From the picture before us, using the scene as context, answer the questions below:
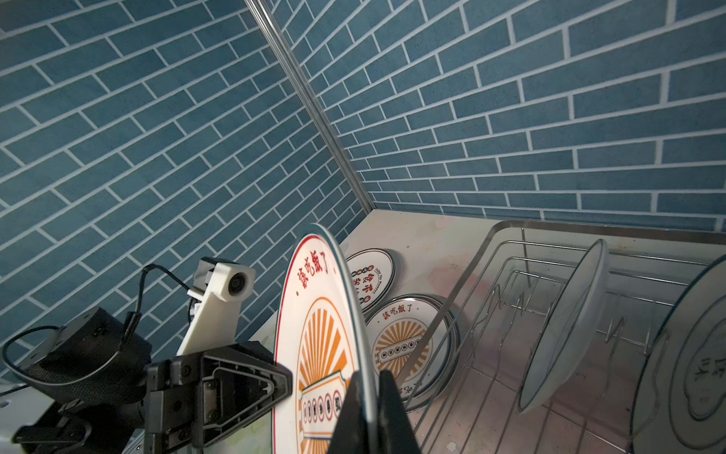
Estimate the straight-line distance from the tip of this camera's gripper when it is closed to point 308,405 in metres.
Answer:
0.097

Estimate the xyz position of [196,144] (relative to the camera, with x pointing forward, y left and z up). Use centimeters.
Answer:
(62.8, 42.6, 21.5)

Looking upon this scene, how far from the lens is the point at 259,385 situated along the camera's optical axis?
19.7 cm

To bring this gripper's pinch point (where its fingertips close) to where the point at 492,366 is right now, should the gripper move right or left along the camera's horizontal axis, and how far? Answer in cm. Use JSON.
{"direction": "right", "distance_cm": 17.6}

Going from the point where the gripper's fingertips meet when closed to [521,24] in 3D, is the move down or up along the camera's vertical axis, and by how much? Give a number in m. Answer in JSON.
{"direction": "up", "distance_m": 0.333}

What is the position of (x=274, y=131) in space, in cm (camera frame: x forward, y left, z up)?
(73.8, 27.5, 28.7)

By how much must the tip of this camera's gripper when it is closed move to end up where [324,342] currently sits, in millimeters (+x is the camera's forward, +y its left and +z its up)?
(57, 25, -8)

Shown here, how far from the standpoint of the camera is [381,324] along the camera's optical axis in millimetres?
490

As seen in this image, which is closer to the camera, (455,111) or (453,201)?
(455,111)

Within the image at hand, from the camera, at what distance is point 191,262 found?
650 mm

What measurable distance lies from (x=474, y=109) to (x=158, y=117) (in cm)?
68.5

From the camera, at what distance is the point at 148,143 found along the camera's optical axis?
1.882ft

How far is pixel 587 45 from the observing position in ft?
1.086

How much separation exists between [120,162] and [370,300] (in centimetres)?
60.9

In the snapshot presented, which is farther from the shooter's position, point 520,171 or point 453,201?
point 453,201

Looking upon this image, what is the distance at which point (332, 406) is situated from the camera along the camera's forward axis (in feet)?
0.462

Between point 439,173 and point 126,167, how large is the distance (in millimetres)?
712

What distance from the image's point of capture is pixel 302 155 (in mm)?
798

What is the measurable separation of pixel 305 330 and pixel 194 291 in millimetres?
122

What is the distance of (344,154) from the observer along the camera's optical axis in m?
0.862

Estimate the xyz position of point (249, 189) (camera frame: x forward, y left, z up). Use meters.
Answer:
(0.715, 0.336, 0.126)

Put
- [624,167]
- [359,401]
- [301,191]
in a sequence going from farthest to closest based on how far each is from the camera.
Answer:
[301,191] → [624,167] → [359,401]

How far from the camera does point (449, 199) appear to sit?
2.235 feet

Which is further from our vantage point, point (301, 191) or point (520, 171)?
point (301, 191)

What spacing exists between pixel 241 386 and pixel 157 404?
53 millimetres

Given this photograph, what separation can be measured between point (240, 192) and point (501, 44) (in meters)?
0.658

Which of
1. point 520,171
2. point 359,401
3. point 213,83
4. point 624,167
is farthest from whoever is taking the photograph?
point 213,83
